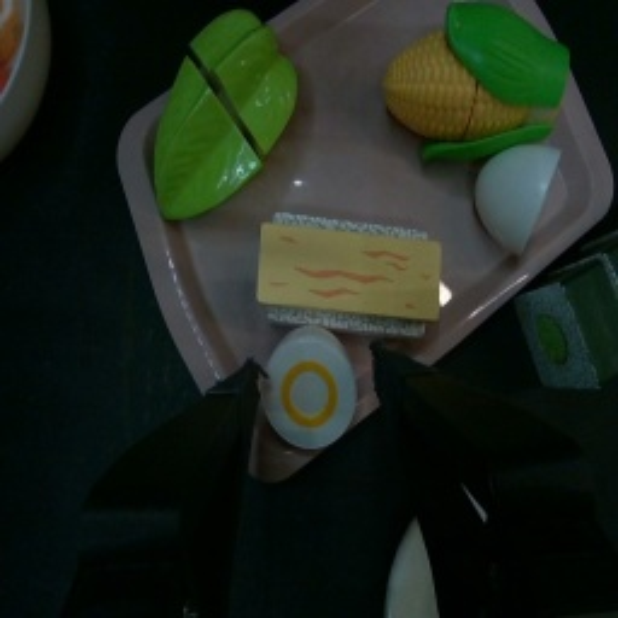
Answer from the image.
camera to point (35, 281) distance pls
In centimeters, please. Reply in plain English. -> It's about 16.1 centimeters away.
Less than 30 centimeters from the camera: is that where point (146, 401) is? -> Yep
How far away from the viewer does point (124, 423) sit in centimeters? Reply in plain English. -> 16.0 centimeters from the camera.
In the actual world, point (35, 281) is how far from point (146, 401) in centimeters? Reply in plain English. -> About 6.2 centimeters apart.
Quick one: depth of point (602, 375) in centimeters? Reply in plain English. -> It's roughly 15.1 centimeters from the lens.
